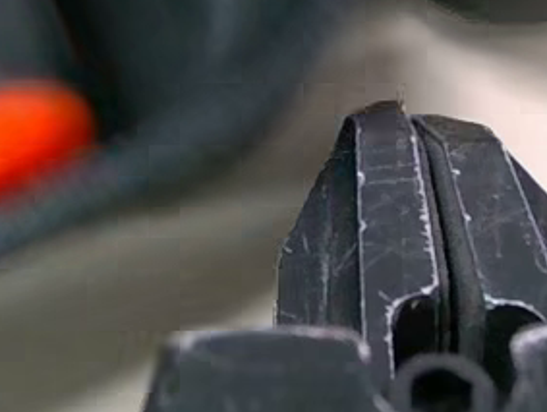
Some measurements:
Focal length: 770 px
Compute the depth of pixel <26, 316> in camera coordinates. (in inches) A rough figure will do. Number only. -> 4
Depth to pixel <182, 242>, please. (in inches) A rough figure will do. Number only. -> 4
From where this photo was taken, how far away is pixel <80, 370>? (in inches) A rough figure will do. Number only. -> 4
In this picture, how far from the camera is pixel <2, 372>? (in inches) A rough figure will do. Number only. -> 4
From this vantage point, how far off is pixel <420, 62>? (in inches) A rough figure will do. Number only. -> 5
